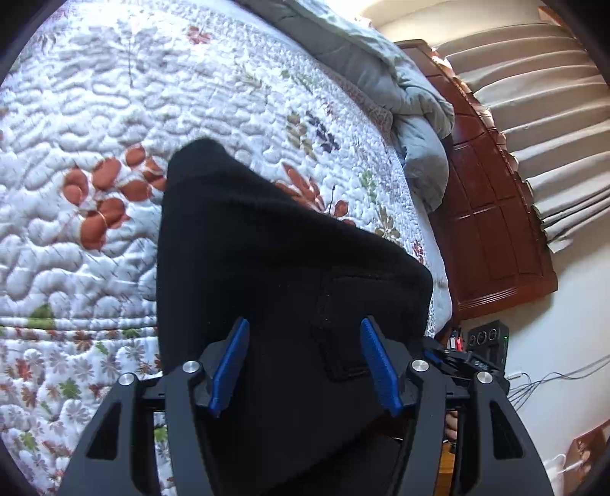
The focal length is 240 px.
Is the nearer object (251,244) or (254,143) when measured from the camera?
(251,244)

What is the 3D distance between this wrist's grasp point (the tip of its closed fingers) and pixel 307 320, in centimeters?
2.5

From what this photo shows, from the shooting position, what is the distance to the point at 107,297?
96 mm

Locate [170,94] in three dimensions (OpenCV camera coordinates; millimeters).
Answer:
(-125, -154, 150)

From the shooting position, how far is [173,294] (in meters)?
0.11

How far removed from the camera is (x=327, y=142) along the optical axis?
34.6 centimetres

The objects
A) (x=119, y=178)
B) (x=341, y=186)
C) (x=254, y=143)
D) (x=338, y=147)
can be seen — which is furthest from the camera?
(x=338, y=147)

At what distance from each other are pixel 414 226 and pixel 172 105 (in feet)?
2.01

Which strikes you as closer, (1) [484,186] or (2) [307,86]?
(2) [307,86]

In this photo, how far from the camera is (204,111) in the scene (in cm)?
17.5

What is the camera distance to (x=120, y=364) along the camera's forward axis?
0.09 m

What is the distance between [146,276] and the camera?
11.8cm

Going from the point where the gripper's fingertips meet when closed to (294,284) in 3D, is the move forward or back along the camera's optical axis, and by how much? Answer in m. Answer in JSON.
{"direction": "forward", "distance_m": 0.023}

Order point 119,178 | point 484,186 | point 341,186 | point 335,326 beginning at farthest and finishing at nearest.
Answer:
point 484,186, point 341,186, point 335,326, point 119,178

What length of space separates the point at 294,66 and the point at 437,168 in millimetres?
608

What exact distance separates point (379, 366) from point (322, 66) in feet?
2.42

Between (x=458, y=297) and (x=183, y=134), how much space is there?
3.514 feet

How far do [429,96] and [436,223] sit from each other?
55.9 centimetres

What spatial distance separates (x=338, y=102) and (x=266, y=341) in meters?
0.57

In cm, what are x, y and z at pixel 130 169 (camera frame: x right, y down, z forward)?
(-11.9, -6.1, 11.8)

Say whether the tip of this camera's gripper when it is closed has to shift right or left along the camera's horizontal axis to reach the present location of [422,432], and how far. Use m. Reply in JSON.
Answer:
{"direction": "right", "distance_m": 0.032}

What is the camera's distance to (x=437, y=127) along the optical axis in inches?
30.54

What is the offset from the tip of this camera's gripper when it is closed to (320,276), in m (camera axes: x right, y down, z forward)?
(0.012, -0.023, 0.038)

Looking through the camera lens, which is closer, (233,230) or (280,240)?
(233,230)

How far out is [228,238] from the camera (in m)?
0.12

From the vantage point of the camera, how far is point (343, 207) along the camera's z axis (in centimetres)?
30.3

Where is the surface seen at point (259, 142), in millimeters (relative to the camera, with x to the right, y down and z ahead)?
(-48, -123, 220)
